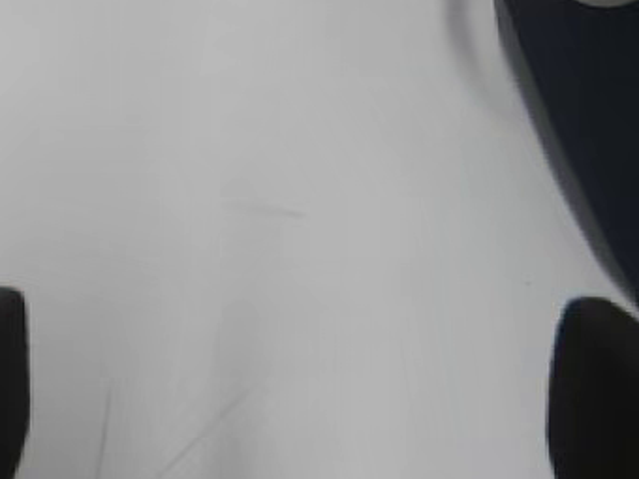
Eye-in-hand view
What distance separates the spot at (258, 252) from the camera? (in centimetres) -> about 40.9 centimetres
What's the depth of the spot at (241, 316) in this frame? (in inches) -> about 15.4 inches
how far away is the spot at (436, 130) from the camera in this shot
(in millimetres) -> about 460 millimetres
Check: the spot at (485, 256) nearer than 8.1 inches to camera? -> no
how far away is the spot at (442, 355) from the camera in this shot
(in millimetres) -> about 394 millimetres
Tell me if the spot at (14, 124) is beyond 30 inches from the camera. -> no
